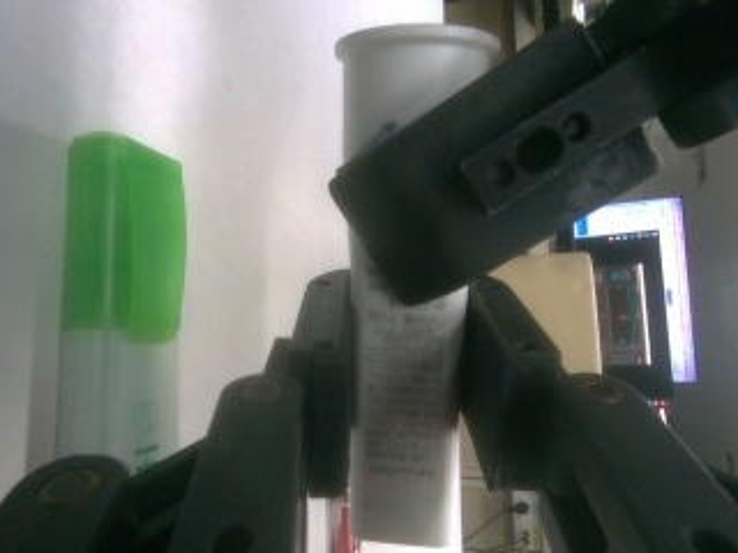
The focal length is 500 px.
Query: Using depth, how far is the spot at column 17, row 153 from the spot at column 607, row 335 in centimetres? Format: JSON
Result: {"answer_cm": 163}
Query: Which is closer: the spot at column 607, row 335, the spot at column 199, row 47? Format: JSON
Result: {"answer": "spot at column 199, row 47"}
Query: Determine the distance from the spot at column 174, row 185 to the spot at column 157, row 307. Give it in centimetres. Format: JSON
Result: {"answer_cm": 3}
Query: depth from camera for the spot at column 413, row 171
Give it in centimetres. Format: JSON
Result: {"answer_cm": 7}
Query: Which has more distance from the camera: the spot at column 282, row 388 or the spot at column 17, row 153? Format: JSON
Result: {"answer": "spot at column 17, row 153"}
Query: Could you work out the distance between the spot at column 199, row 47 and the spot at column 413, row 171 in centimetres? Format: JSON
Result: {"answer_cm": 11}
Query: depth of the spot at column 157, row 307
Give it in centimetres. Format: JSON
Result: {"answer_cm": 10}
